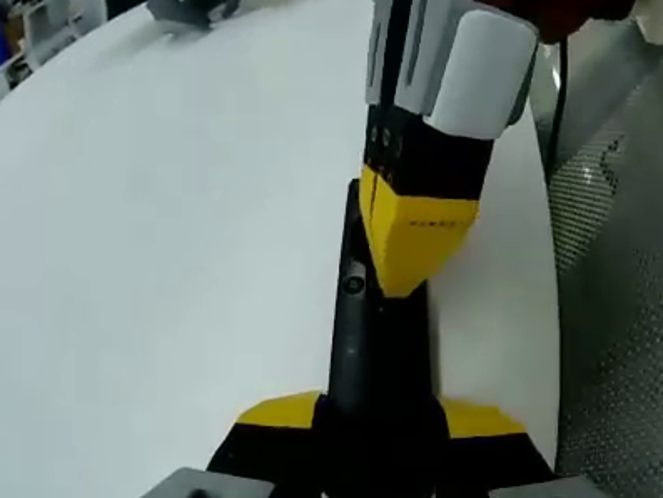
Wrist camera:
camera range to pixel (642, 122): 14 cm.
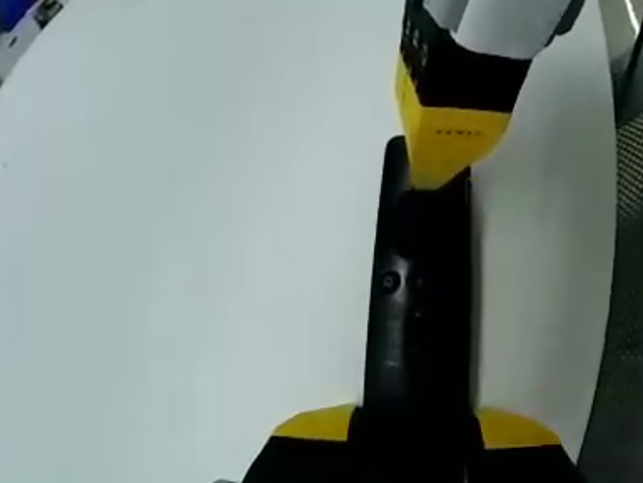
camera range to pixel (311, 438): 8 cm.
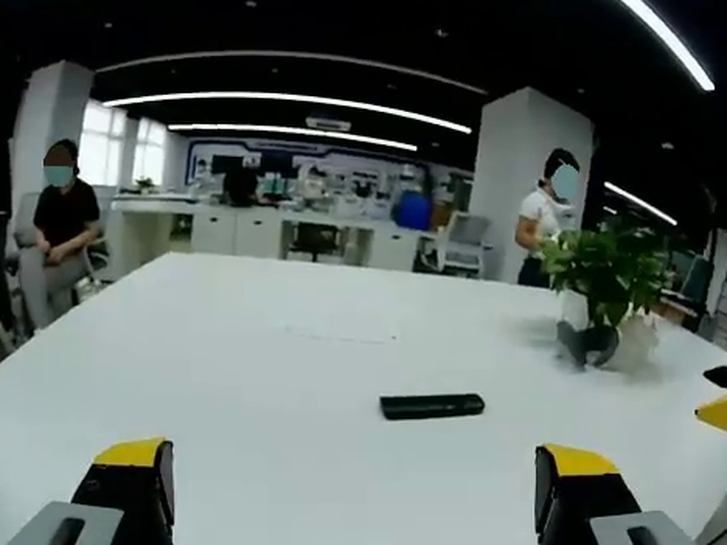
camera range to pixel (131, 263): 238 cm.
